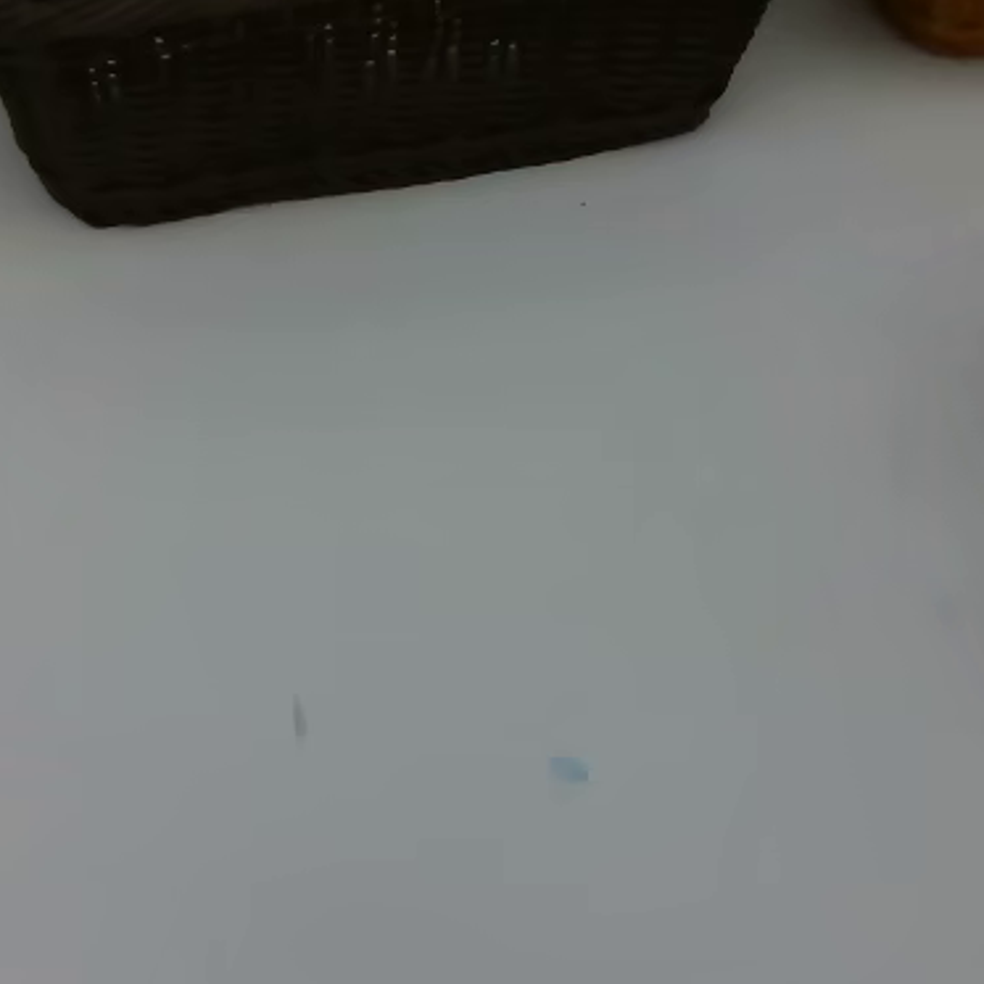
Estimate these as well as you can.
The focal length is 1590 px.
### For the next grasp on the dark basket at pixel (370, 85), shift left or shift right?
Going by the photo, left.

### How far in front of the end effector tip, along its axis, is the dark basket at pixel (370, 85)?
Roughly 41.8 centimeters.

